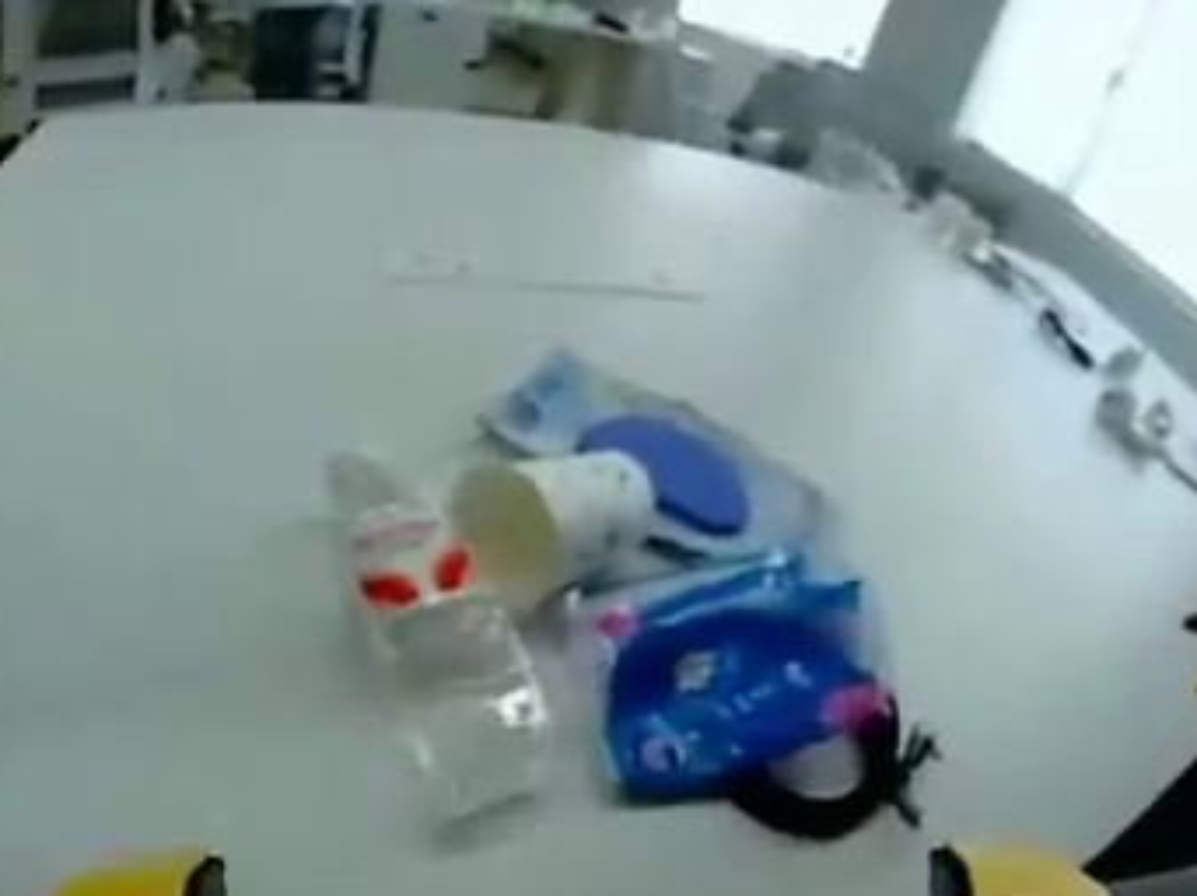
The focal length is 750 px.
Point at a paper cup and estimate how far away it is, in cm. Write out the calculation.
Pixel: (537, 523)
Edge pixels: (529, 462), (590, 573)
Span in the image = √((590 - 529)² + (573 - 462)²) = 127 px
Real span ≈ 5.7 cm
Distance from the camera = focal length × real span / span in the image = 750 × 5.7 / 127 = 33.7 cm
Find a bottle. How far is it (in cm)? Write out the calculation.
Pixel: (460, 680)
Edge pixels: (372, 647), (498, 602)
Span in the image = √((498 - 372)² + (647 - 602)²) = 134 px
Real span ≈ 5.1 cm
Distance from the camera = focal length × real span / span in the image = 750 × 5.1 / 134 = 28.5 cm
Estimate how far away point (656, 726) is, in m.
0.307
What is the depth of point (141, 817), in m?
0.236
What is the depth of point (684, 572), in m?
0.393
